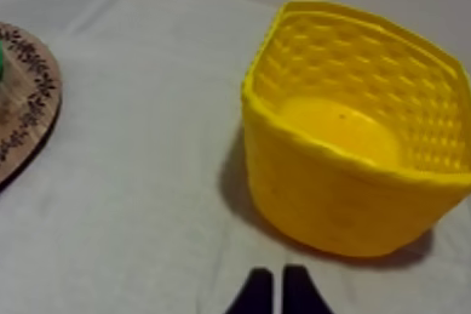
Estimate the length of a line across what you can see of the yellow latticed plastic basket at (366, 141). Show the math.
Physical size: about 16.3 cm
Edge pixels: (244, 81), (469, 193)
Size in pixels = sqrt((469 - 244)^2 + (193 - 81)^2) = 251 px
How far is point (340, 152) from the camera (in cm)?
27.1
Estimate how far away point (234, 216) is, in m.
0.349
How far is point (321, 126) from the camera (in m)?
0.455
